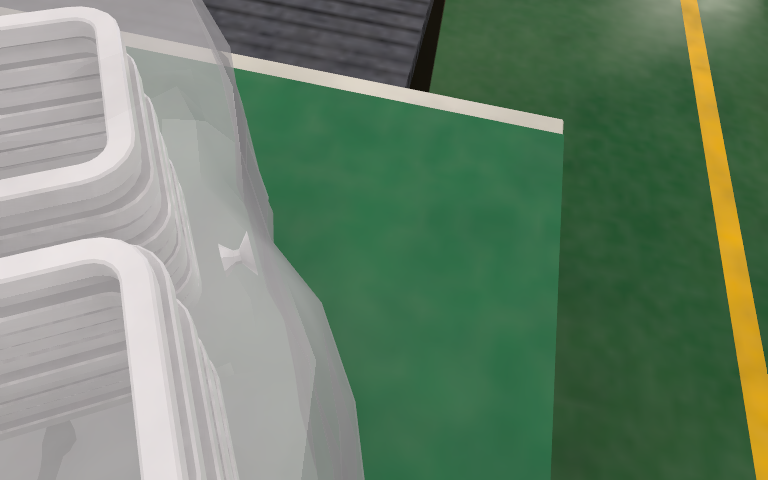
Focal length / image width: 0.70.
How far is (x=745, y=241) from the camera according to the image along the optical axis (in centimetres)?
156.3

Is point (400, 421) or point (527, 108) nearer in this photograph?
point (400, 421)

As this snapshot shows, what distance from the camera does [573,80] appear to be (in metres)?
1.902

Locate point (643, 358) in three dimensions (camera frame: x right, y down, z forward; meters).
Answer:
(0.640, 0.292, 1.340)

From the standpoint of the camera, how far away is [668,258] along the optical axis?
4.957 feet

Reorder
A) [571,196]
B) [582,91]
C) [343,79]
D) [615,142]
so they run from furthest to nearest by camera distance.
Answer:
[582,91], [615,142], [571,196], [343,79]

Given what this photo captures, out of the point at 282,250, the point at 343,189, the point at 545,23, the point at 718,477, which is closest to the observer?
the point at 282,250

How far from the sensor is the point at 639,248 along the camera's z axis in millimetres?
1523

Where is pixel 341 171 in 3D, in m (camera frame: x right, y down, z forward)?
(-0.046, -0.074, 0.585)

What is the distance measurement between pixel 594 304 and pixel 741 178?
73.1 cm

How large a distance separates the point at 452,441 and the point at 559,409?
919 millimetres

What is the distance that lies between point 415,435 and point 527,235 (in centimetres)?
23.4

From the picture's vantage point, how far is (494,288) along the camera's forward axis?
518 mm

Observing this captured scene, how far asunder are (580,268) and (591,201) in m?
0.246

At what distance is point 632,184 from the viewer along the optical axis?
5.424 feet

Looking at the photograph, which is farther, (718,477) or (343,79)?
(718,477)

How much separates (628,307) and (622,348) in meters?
0.123

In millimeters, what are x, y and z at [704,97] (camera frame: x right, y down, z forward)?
(1120, -498, 1899)

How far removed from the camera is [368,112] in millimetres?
637

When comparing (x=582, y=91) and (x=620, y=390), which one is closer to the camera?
(x=620, y=390)

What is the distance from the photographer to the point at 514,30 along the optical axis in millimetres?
2037

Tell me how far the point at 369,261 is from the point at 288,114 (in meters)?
0.216

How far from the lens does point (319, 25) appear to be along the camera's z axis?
78.9cm
